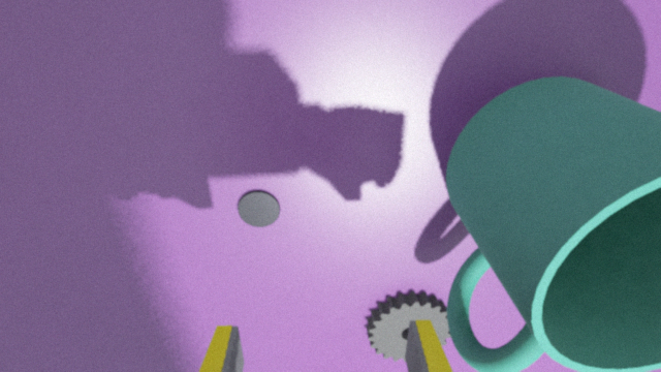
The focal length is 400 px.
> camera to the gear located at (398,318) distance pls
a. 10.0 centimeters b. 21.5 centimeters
b. 21.5 centimeters
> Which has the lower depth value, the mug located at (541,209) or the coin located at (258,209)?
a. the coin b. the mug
b. the mug
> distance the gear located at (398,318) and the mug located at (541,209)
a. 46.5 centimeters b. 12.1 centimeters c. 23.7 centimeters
b. 12.1 centimeters
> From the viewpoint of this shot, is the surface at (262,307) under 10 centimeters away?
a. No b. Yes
a. No
